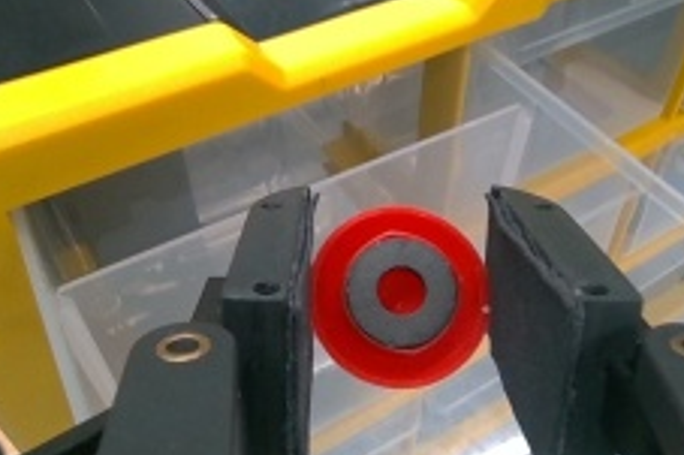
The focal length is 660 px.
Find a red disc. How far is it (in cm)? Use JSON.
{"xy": [390, 366], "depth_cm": 8.9}
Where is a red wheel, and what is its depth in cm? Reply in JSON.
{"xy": [399, 272], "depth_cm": 9.0}
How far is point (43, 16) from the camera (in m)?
0.14
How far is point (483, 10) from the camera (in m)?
0.16
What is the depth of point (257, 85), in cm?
13.7
